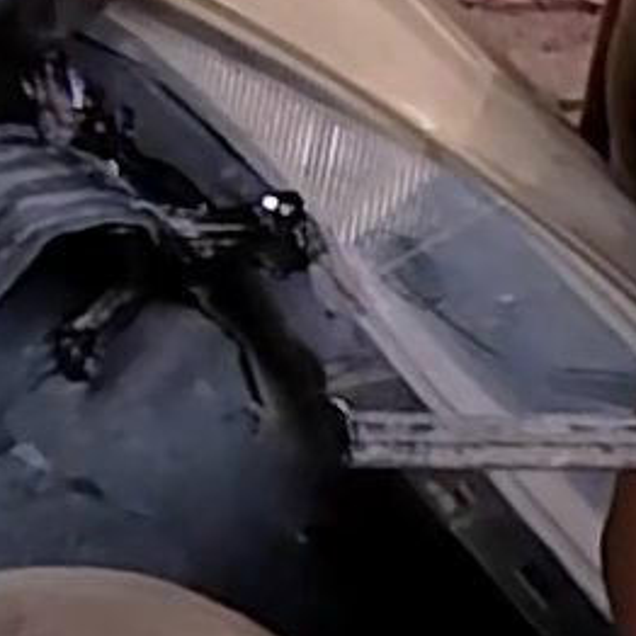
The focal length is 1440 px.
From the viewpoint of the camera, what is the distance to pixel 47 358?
0.844ft

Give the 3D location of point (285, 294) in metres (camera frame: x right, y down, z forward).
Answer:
(-0.006, -0.004, 0.244)

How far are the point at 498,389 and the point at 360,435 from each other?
0.09 m

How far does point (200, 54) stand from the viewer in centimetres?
25.1

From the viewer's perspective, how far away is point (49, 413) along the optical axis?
25.5 centimetres

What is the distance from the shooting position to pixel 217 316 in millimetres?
253

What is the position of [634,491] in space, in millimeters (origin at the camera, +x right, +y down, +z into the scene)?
(38, 21, 175)

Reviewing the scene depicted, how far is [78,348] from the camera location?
25.6 centimetres

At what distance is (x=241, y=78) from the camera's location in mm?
251

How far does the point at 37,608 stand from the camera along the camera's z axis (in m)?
0.21

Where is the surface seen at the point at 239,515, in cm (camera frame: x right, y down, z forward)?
(-1.4, 3.5, 25.2)

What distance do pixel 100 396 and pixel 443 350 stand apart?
0.06 metres

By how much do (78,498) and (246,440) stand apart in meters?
0.03

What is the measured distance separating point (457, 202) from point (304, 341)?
0.119 ft

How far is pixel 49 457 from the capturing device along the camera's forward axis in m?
0.25

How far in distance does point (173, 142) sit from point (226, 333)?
0.03 m

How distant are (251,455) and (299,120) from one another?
0.06 meters

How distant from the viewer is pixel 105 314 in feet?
0.84
